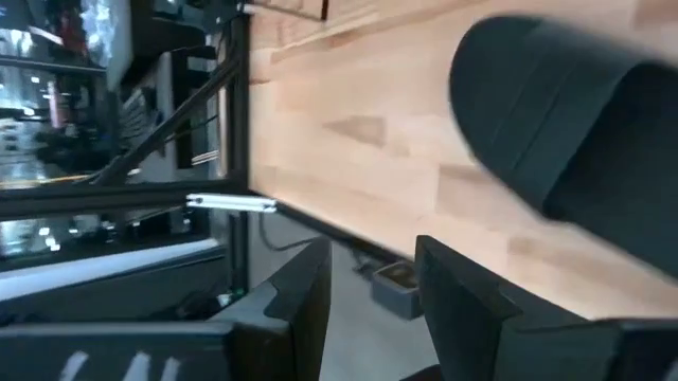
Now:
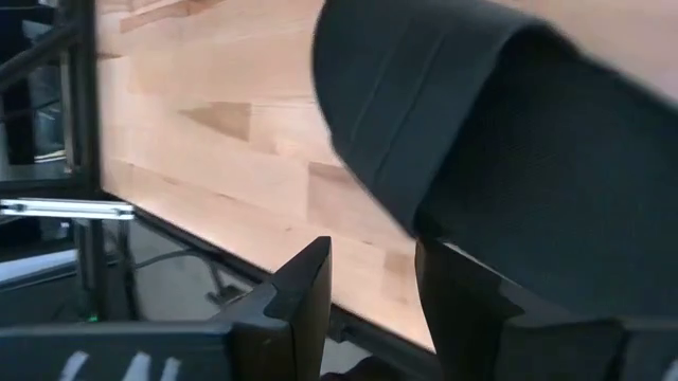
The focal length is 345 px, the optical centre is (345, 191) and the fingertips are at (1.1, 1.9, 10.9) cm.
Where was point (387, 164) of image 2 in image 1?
[520, 166]
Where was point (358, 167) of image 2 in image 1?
[497, 166]
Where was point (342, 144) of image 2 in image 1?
[481, 154]
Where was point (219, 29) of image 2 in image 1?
[360, 59]
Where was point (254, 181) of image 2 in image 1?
[388, 179]
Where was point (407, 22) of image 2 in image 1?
[539, 58]
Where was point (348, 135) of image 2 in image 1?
[486, 148]
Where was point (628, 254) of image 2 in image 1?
out of view
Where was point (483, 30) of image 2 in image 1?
[605, 65]
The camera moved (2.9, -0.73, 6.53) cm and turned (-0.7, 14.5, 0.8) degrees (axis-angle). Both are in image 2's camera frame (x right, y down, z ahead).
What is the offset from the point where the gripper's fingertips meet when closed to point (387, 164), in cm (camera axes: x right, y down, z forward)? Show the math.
In image 1: (520, 166)
Lens distortion: small, but the point shifts too little to triangulate reliably
Depth: about 13.5 cm
Right of the camera = (x - centre x) * depth / focal length = (387 - 345) * 13.5 / 345 = 1.6 cm
Down from the camera = (y - centre y) * depth / focal length = (164 - 191) * 13.5 / 345 = -1.1 cm
From the fingertips = (right, down, depth) - fingertips = (1.6, -1.1, 13.5) - (1.1, 1.9, 10.9) = (0.5, -3.0, 2.6) cm
Would the fingertips close on that exact spot? no
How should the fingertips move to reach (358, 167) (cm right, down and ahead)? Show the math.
In image 1: (497, 166)
Lens distortion: small
Corrected for the turn = (497, 166) rotated by (0.7, -14.5, -0.8) degrees = (401, 162)
Shift in x = 401 - 358 = 43 px
Pixels from centre = 401 - 345 = 56 px
Depth = (focal length * move right - pixels from centre * move ahead) / shift = (345 * 2.9 - 56 * 6.53) / 43 = (1000.5 - 365.68) / 43 = 634.82 / 43 = 14.8 cm
Right of the camera = (x - centre x) * depth / focal length = (358 - 345) * 14.8 / 345 = 0.6 cm
Down from the camera = (y - centre y) * depth / focal length = (167 - 191) * 14.8 / 345 = -1.0 cm
From the fingertips = (right, down, depth) - fingertips = (0.6, -1.0, 14.8) - (1.1, 1.9, 10.9) = (-0.5, -2.9, 3.9) cm
Would the fingertips close on that exact spot? no
